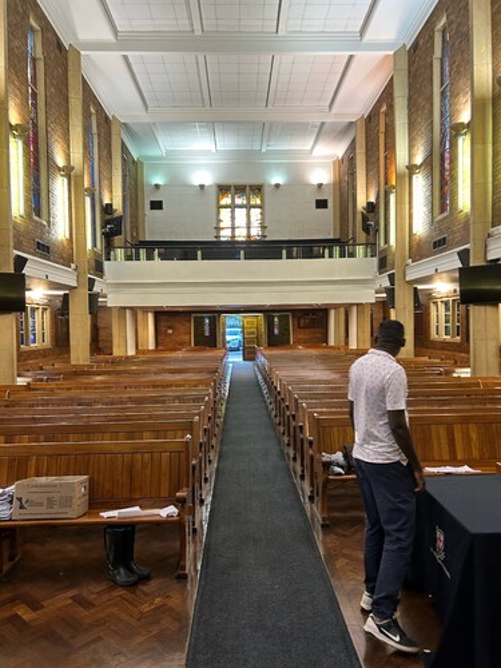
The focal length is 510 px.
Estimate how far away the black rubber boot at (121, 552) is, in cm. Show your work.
Edge pixels: (117, 526), (124, 586)
Physical size ~ 38.5 cm
Size in the image = sqrt((124 - 117)**2 + (586 - 526)**2) = 60 px
Distance = focal length * physical size / size in the image = 510 * 38.5 / 60 = 327.2 cm
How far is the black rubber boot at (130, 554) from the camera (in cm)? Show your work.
Edge pixels: (126, 525), (144, 581)
Physical size ~ 37.3 cm
Size in the image = sqrt((144 - 126)**2 + (581 - 525)**2) = 59 px
Distance = focal length * physical size / size in the image = 510 * 37.3 / 59 = 322.4 cm
